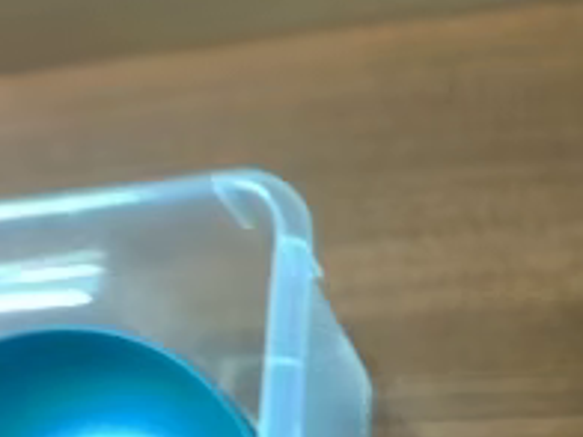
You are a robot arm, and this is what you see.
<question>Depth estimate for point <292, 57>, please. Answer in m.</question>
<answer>~0.55 m.</answer>
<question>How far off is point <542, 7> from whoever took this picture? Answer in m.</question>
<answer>~0.51 m.</answer>
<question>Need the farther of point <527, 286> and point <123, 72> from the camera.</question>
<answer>Point <123, 72>.</answer>
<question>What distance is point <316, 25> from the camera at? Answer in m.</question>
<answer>~0.55 m.</answer>
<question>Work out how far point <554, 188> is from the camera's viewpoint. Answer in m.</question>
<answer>~0.45 m.</answer>
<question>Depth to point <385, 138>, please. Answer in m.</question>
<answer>~0.50 m.</answer>
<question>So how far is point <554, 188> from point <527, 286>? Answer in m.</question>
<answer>~0.05 m.</answer>
